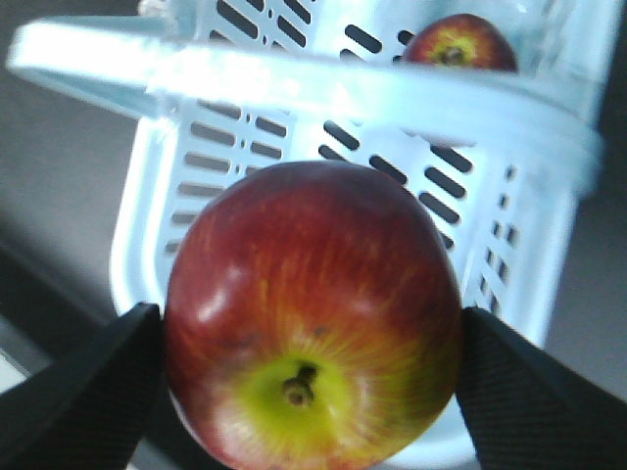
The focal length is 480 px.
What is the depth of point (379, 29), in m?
0.367
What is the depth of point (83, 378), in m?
0.083
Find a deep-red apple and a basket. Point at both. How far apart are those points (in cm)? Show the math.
Deep-red apple: at (312, 320), depth ≈ 9.3 cm
Basket: at (236, 87), depth ≈ 12.7 cm
Gap in the image plane ≈ 5.8 cm
Depth gap = 12.7 − 9.3 = 3.4 cm
Total distance = √(gap in the image plane² + depth gap²) = √(5.8² + 3.4²) = 6.7 cm
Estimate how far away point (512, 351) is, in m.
0.093
